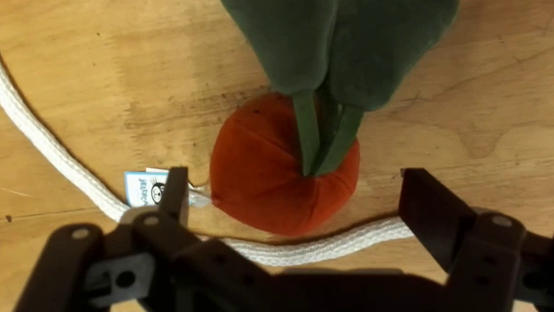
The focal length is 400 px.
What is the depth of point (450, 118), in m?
0.241
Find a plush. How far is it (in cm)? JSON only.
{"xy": [281, 201], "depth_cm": 20.1}
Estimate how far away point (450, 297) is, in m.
0.077
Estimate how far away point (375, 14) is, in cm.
17.7
